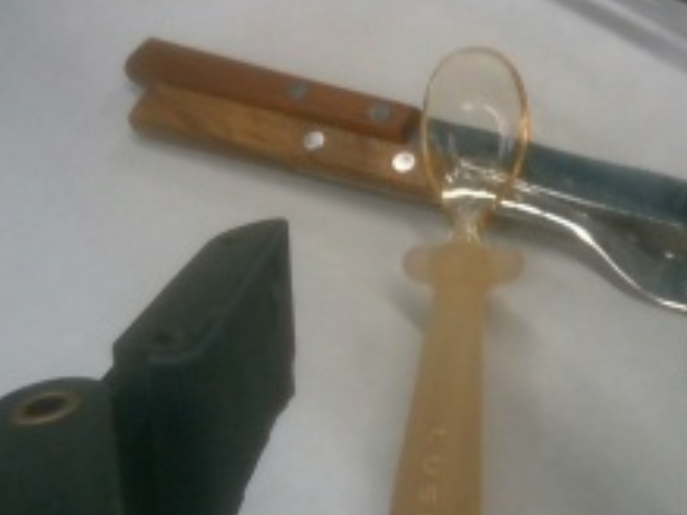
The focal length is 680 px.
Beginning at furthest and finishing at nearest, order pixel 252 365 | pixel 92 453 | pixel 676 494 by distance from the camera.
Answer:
pixel 676 494, pixel 252 365, pixel 92 453

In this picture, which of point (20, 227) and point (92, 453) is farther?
point (20, 227)

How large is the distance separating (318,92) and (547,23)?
0.078 meters

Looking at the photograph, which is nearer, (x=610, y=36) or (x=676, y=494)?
(x=676, y=494)

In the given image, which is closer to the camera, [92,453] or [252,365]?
[92,453]

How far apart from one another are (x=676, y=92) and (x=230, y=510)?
0.169 metres

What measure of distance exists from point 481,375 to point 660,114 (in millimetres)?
98

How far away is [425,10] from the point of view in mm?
222

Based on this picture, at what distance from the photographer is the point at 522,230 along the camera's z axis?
0.172 m

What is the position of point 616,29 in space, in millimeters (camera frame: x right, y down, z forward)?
(86, -72, 201)

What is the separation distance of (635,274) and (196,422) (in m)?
0.122

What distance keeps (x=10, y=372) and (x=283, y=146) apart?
88mm

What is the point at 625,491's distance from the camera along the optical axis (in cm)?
13.7

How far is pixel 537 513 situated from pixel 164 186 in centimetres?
13.3

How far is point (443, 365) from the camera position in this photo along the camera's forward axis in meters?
0.139

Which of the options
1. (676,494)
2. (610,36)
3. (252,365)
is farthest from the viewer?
(610,36)

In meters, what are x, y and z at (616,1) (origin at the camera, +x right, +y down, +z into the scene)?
(0.089, -0.083, 0.208)

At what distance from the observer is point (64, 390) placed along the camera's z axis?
72 millimetres

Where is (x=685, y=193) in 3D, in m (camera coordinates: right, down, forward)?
(0.083, -0.015, 0.156)

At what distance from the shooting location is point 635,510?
0.134m

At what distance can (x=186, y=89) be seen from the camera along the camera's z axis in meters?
0.209

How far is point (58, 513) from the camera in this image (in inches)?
2.21

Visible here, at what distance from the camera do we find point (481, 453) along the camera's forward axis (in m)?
0.134
